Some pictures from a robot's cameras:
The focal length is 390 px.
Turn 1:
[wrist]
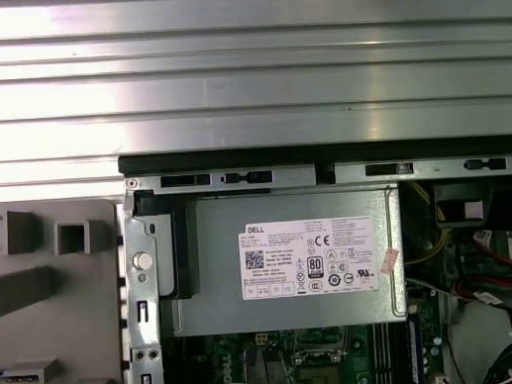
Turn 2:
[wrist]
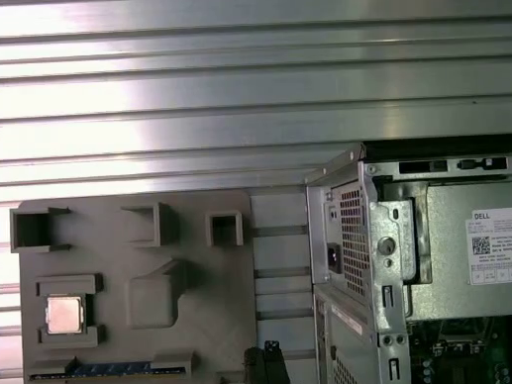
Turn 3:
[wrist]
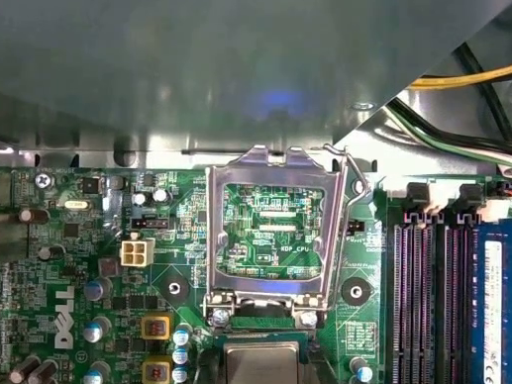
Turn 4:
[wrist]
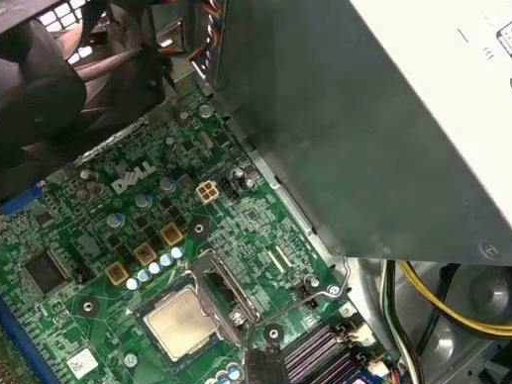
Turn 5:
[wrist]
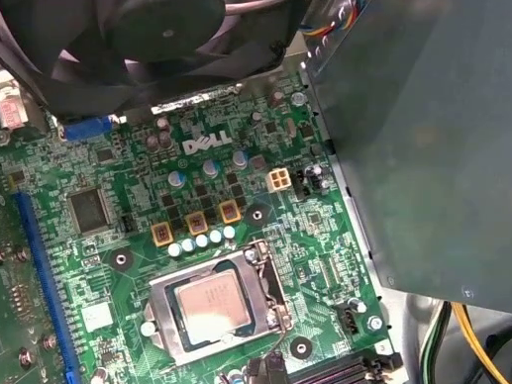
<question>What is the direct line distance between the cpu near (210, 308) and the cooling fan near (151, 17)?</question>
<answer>The cpu near (210, 308) and the cooling fan near (151, 17) are 5.5 inches apart.</answer>
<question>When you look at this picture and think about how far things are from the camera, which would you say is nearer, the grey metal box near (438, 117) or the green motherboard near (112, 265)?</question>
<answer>When the grey metal box near (438, 117) and the green motherboard near (112, 265) are compared by distance to the camera, the closer is the grey metal box.</answer>
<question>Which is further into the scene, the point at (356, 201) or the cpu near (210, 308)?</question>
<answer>In this photo, of the point at (356, 201) and the cpu near (210, 308), the more distant one is the point at (356, 201).</answer>
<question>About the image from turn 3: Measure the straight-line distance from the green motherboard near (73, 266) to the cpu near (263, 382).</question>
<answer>In the real scene, the green motherboard near (73, 266) and the cpu near (263, 382) are separated by 3.6 inches, point to point.</answer>
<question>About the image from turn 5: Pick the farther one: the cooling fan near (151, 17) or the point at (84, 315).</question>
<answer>Of the cooling fan near (151, 17) and the point at (84, 315), the one with the larger depth is the point at (84, 315).</answer>
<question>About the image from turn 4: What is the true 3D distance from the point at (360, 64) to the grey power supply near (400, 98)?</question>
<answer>The 3D distance between the point at (360, 64) and the grey power supply near (400, 98) comes to 0.6 inches.</answer>
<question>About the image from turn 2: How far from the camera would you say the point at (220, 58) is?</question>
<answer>The picture puts the point at (220, 58) at a depth of 15.3 inches.</answer>
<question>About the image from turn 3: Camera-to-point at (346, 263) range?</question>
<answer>The range from the camera to the point at (346, 263) is 6.4 inches.</answer>
